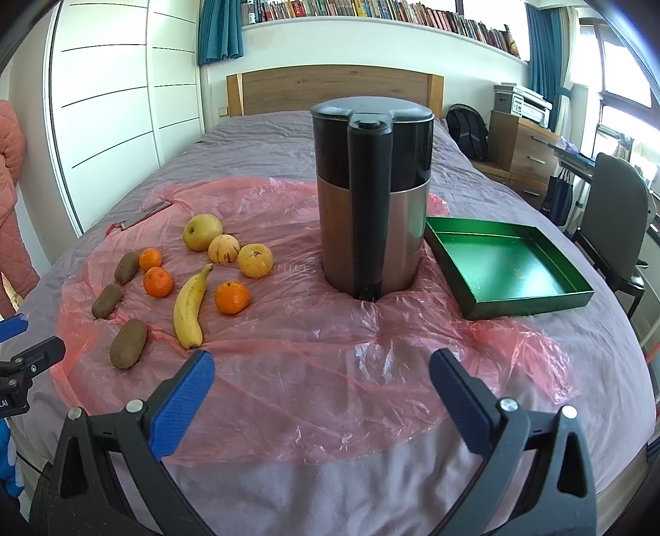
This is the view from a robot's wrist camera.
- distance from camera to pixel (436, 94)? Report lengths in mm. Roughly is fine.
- 1292 mm.
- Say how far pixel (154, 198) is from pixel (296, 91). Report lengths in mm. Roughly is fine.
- 1356 mm.
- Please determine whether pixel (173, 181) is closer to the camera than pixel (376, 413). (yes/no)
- No.
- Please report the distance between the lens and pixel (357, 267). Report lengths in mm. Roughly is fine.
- 226 mm.
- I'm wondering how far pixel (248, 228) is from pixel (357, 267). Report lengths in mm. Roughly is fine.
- 278 mm.
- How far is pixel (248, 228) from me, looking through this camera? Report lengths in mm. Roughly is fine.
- 436 mm.
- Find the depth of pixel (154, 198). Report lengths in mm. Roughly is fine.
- 621 mm.
